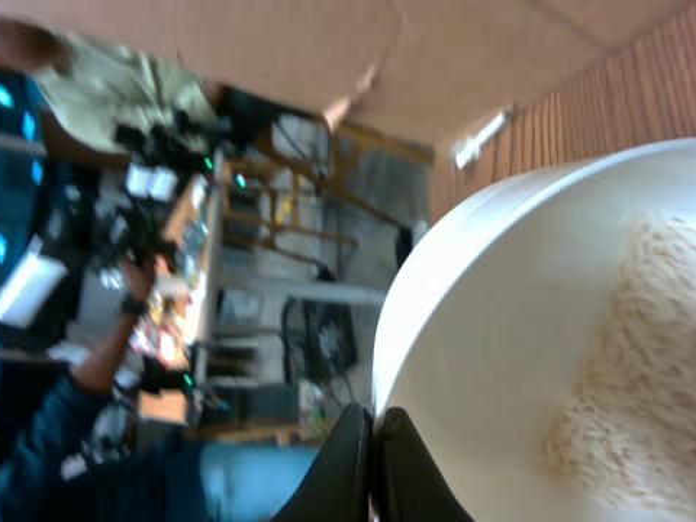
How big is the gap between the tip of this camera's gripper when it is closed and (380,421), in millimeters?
12

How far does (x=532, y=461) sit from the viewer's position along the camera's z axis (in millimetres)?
131

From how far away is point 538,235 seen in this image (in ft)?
0.366

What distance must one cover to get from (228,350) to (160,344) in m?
1.173

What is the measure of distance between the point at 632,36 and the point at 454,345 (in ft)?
0.810

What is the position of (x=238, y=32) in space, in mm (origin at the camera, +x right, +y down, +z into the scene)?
(-62, -129, 269)

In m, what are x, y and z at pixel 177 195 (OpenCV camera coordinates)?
(-0.560, -0.218, 1.589)

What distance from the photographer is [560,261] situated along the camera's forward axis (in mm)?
116

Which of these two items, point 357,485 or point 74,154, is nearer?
point 357,485

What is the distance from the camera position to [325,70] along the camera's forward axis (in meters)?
0.299

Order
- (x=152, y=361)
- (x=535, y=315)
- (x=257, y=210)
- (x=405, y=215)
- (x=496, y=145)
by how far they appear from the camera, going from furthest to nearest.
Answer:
1. (x=257, y=210)
2. (x=405, y=215)
3. (x=152, y=361)
4. (x=496, y=145)
5. (x=535, y=315)

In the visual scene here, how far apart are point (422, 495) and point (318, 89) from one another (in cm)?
29.7

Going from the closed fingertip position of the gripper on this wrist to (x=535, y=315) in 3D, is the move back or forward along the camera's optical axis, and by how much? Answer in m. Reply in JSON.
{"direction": "forward", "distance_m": 0.028}

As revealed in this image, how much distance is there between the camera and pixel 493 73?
301 mm

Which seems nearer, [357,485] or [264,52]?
[357,485]

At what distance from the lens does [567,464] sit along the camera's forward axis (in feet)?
0.424

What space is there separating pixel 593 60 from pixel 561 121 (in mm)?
39

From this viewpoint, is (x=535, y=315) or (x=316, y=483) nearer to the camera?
(x=316, y=483)

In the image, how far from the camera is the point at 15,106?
363.0 centimetres

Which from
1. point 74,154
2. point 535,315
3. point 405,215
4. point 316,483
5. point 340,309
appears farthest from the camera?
point 74,154

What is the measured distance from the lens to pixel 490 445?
0.422 feet

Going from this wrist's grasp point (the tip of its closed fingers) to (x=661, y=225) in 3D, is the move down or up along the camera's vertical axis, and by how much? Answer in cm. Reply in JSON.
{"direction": "up", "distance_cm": 4.3}

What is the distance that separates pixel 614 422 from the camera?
0.125m

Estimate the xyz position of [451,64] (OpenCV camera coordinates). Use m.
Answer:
(0.065, -0.124, 0.293)

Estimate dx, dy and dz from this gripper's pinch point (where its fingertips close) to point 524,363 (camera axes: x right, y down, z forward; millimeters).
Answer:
(44, -6, 31)

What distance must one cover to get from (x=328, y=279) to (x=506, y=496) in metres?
2.405

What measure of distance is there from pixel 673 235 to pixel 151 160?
56.67 inches
